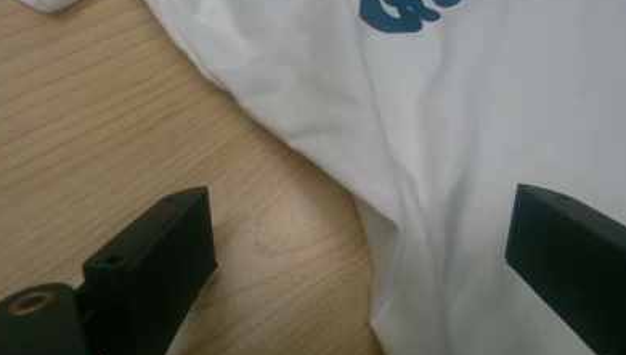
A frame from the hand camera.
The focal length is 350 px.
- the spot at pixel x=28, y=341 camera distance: 50 mm
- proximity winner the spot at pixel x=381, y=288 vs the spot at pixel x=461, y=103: the spot at pixel x=381, y=288
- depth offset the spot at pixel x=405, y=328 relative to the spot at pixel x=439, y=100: -36 mm
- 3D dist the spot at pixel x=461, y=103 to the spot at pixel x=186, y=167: 106 mm
